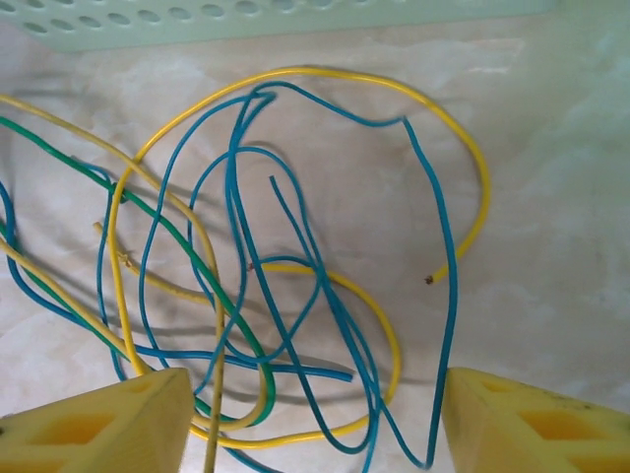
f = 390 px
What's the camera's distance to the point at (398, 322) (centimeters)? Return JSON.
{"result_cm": 14.6}
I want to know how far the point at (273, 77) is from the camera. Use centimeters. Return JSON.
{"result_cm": 17.1}
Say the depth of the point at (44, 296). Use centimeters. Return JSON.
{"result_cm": 18.1}
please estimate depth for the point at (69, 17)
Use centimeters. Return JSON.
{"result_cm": 16.5}
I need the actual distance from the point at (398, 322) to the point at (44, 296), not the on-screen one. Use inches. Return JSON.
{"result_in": 6.4}
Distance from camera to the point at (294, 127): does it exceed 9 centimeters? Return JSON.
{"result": true}
